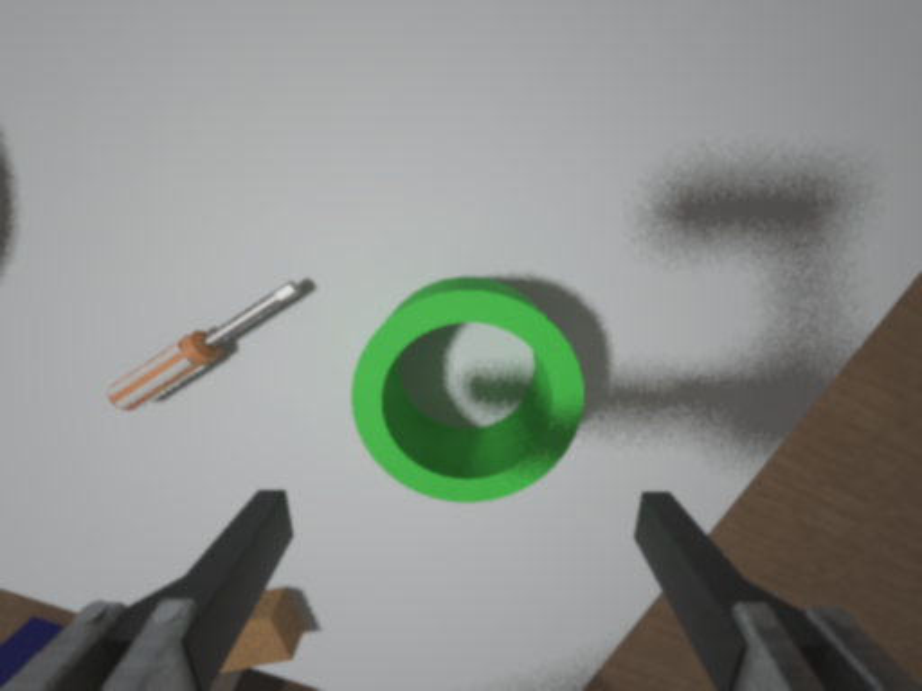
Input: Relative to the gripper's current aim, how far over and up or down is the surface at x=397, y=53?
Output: 3.0 centimeters left; 15.6 centimeters up
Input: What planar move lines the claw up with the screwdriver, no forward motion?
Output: 14.0 centimeters left; 1.9 centimeters up
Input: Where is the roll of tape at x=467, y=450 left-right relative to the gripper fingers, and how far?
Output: 0.2 centimeters right
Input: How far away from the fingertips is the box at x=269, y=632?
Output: about 22.2 centimeters
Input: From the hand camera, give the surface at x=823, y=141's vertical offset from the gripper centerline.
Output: 12.0 centimeters up
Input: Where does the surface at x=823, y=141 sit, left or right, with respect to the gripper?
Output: right
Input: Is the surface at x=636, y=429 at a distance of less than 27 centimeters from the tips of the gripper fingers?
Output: yes
